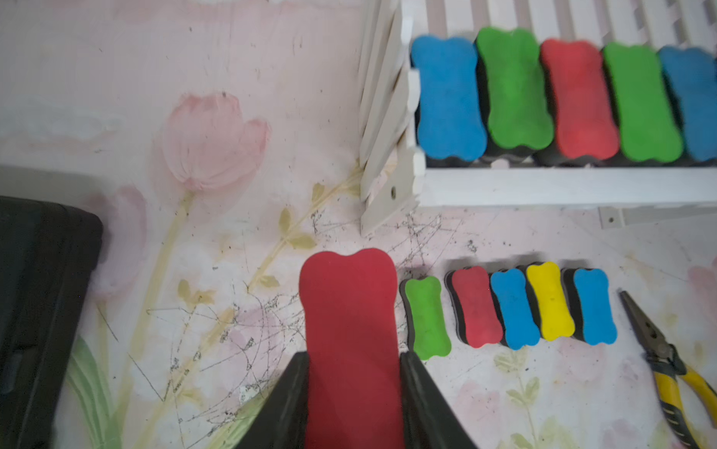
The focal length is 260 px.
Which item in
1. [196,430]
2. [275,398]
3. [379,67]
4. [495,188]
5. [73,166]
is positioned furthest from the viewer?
[73,166]

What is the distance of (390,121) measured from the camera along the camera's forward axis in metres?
0.14

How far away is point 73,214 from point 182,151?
10.2 cm

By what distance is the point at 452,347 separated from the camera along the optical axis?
0.885ft

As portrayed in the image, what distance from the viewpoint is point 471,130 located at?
0.14 m

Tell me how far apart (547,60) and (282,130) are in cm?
23.6

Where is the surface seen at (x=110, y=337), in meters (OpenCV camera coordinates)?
(-0.232, 0.099, 0.239)

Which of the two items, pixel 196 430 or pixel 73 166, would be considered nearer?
pixel 196 430

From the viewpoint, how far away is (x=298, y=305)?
260mm

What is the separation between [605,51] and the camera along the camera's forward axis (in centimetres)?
15.4

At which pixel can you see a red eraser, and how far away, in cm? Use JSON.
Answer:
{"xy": [347, 299], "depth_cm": 9.1}

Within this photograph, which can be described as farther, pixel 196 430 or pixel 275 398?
pixel 196 430

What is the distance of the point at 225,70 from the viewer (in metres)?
0.29

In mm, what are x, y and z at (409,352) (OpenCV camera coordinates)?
(18, 42, 92)

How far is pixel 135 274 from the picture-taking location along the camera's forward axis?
0.25 m

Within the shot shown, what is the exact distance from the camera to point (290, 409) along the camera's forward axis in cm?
6.9

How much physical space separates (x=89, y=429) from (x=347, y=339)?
0.30 meters

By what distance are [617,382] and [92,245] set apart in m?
0.54
